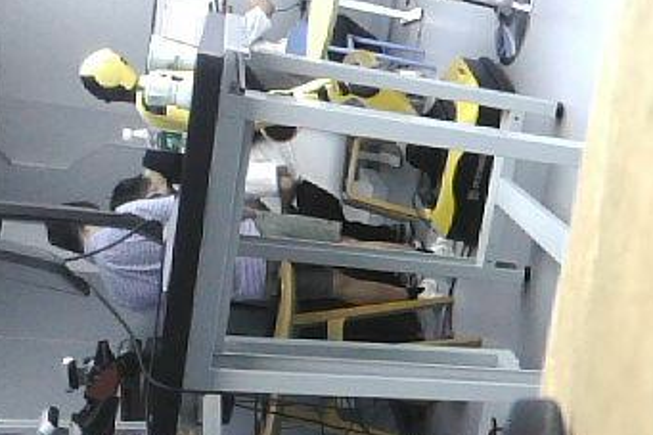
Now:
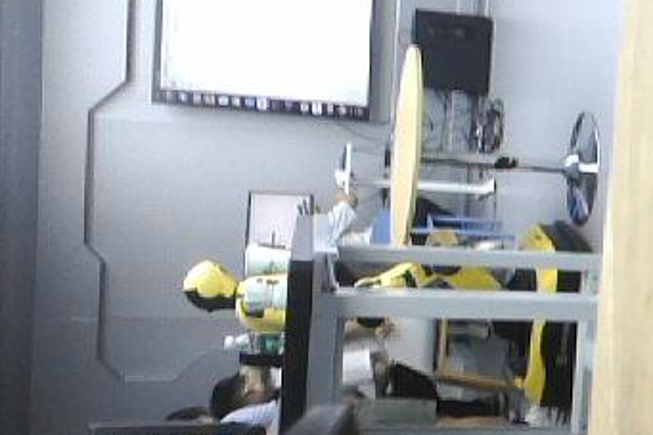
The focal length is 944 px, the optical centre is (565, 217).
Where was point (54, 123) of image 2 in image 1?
out of view
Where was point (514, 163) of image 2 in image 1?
out of view
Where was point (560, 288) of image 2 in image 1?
[479, 123]
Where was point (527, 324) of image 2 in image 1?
[443, 154]
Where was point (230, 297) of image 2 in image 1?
[130, 90]
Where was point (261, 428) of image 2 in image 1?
[157, 223]
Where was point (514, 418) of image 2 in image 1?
[419, 247]
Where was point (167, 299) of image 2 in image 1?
[62, 84]
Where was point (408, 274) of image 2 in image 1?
[323, 90]
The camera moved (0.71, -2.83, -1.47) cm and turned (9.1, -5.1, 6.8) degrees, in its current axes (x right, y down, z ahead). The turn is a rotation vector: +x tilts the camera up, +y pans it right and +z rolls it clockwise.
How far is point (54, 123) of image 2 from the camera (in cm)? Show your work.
In image 1: out of view, so can't triangulate
Depth ~ 515.6 cm
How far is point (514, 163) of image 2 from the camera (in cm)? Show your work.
In image 1: out of view, so can't triangulate
Depth ~ 375.1 cm
